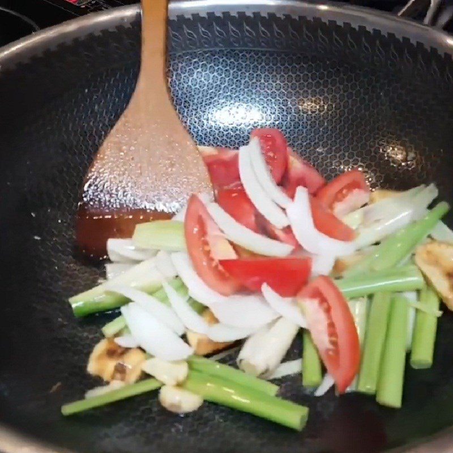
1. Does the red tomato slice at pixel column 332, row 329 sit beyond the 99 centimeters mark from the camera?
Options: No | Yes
No
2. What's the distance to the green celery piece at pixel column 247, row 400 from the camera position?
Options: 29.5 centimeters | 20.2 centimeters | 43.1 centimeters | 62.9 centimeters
43.1 centimeters
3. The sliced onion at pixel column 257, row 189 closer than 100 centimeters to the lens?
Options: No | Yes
Yes
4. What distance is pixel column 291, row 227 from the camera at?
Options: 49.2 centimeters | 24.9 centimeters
49.2 centimeters
